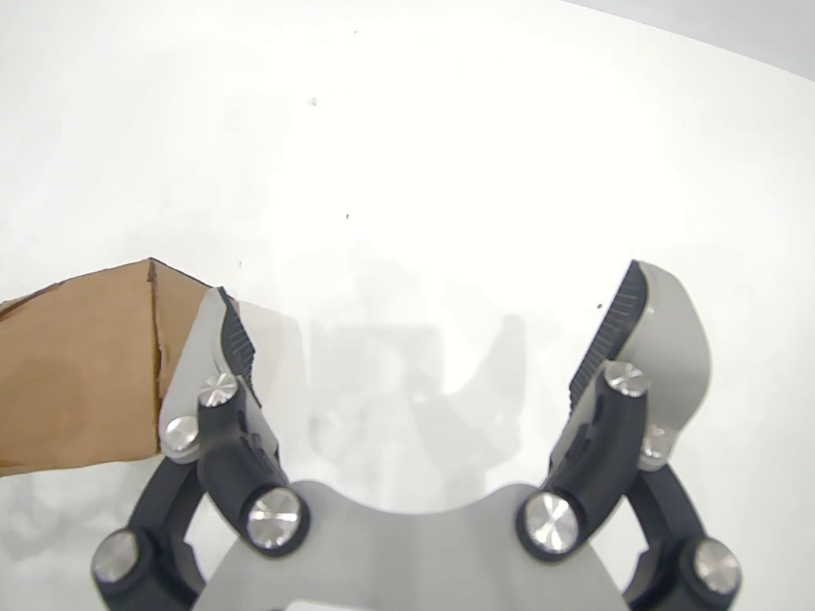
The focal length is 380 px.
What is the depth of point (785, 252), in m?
0.240
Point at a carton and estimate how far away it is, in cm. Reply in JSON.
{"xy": [72, 370], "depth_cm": 14.4}
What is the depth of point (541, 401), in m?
0.214
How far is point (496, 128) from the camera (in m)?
0.279
